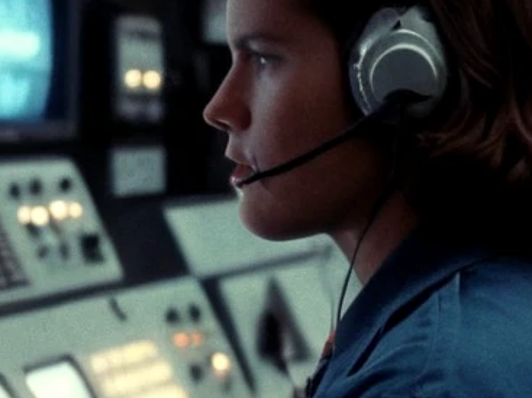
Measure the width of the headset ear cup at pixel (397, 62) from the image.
around 0.06m

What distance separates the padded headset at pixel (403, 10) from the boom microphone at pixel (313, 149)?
around 0.12m

